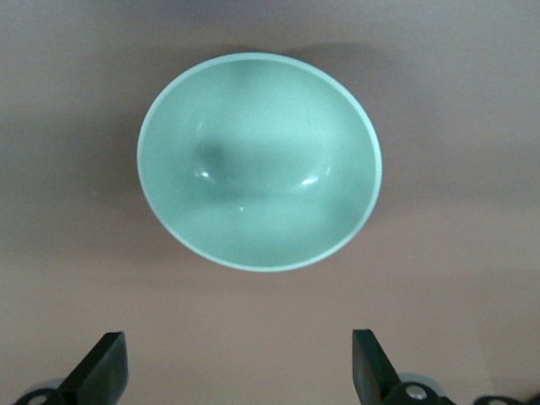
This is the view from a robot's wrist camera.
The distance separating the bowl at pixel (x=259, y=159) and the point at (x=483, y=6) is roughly 16cm.
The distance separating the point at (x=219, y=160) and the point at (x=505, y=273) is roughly 24cm.
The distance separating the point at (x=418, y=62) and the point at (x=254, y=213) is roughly 14cm.
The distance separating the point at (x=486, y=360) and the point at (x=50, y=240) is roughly 40cm.
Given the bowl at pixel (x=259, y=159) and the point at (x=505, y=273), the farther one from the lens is the point at (x=505, y=273).
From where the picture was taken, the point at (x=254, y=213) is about 27cm away.
